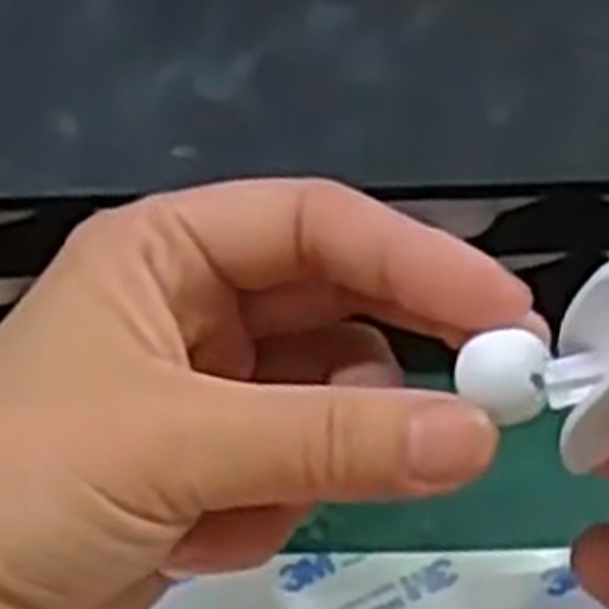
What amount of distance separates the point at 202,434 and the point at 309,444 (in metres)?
0.02

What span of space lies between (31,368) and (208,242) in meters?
0.04

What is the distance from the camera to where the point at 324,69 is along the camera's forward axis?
1.099 ft

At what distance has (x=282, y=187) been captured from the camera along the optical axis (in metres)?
0.26

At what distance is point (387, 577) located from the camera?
1.074ft

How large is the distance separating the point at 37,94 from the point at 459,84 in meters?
0.10

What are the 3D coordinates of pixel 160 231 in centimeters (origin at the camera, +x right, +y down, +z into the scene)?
(-2.6, -1.3, 26.1)

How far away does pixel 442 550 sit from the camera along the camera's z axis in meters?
0.33

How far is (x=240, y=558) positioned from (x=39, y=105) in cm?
12.5

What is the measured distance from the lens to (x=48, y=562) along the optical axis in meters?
0.23

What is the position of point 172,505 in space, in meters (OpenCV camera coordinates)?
(-0.022, 0.033, 0.232)

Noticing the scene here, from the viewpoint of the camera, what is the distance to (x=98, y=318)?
253 millimetres

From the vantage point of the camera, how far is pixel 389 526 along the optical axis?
0.34 metres

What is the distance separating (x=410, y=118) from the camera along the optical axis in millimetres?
327

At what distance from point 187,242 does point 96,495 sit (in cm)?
5.5

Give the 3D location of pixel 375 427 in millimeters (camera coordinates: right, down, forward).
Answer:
(12, 20, 239)

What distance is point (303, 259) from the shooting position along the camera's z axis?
261 millimetres
